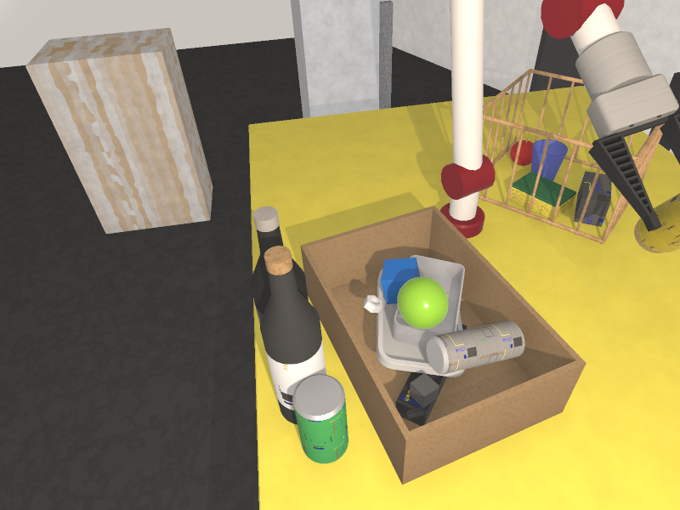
Q: How much is the distance from the can @ [474, 347] to the block @ [423, 390] in cm?
A: 9.1 centimeters
Q: How much is the distance from the cube @ [397, 276] to the sponge @ [541, 195] in cm?
A: 45.6 centimeters
Q: How much is the distance from the point at [482, 434] to the point at [319, 233] in cm?
A: 54.0 centimeters
Q: How much is the distance from the point at [624, 35] to the point at [541, 218] in cm?
A: 46.4 centimeters
Q: How much is the distance from the point at [346, 351] to the point at [436, 444] in cm?
A: 18.9 centimeters
